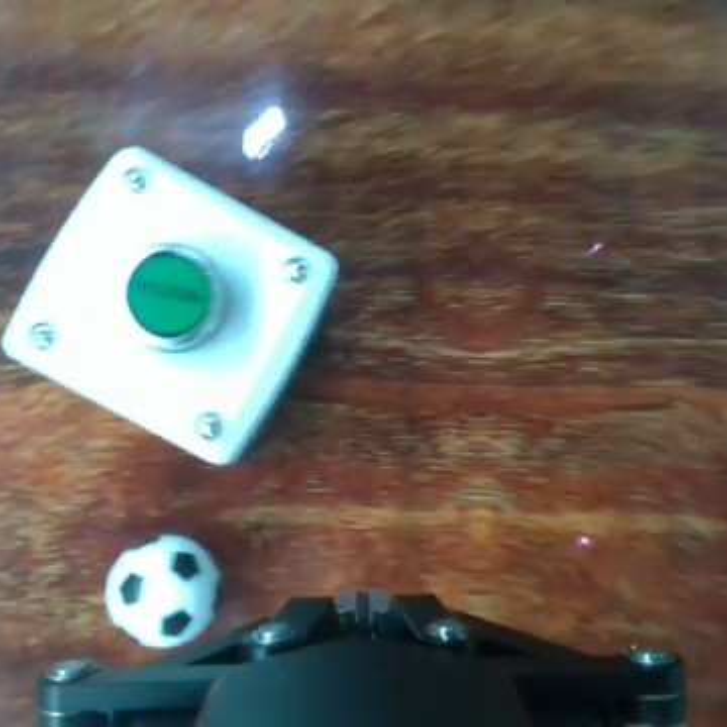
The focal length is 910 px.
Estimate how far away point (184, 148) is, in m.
0.34
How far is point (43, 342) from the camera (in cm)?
25.6
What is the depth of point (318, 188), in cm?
34.3
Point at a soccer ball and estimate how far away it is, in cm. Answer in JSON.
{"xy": [162, 590], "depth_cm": 28.9}
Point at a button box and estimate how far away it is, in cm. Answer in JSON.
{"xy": [170, 303], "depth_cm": 24.8}
